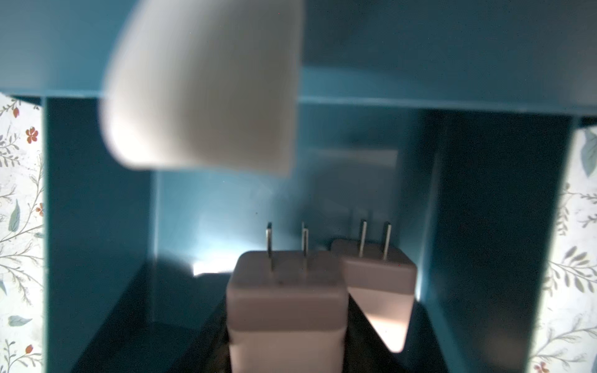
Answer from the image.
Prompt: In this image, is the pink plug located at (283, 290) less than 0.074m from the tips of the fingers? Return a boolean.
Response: true

